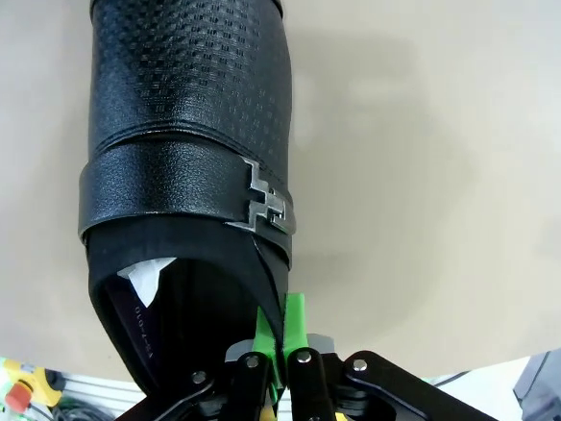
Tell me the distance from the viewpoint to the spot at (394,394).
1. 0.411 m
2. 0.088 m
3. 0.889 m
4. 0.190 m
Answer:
2.
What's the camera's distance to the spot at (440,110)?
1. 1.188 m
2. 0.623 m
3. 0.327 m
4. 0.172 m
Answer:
4.
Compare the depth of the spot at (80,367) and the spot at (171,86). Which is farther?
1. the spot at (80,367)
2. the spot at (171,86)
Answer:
1.
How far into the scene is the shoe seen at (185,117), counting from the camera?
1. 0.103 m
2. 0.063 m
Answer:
1.
